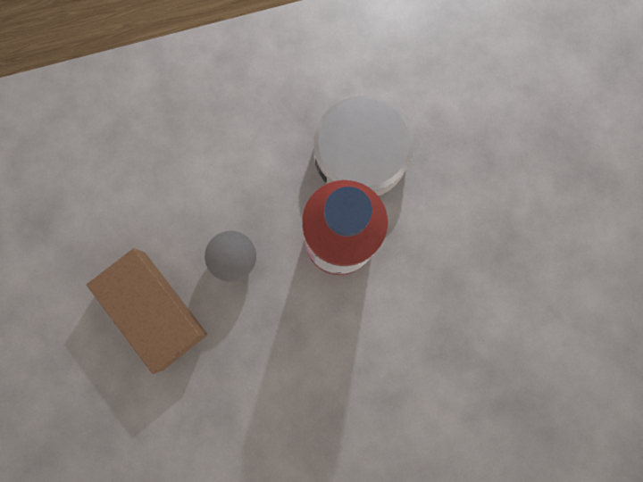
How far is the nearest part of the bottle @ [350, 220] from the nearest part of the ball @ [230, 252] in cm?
4.2

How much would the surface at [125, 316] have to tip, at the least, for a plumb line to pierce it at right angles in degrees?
0

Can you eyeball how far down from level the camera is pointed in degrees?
81

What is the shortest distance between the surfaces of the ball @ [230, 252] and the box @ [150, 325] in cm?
3.6

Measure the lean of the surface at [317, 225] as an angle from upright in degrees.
34

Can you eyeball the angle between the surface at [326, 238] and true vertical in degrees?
34

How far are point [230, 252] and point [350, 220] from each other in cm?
12.7

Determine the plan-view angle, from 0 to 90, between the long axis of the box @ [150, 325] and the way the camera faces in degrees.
42

